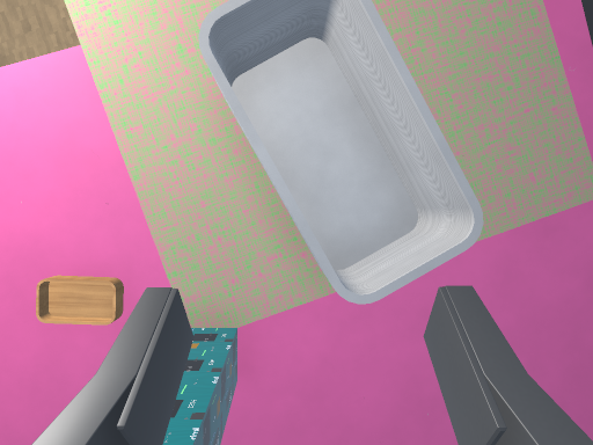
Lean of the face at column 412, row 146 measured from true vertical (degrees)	0
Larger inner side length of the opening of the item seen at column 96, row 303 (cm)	7
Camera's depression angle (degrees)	87
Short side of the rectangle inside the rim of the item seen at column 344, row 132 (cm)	10
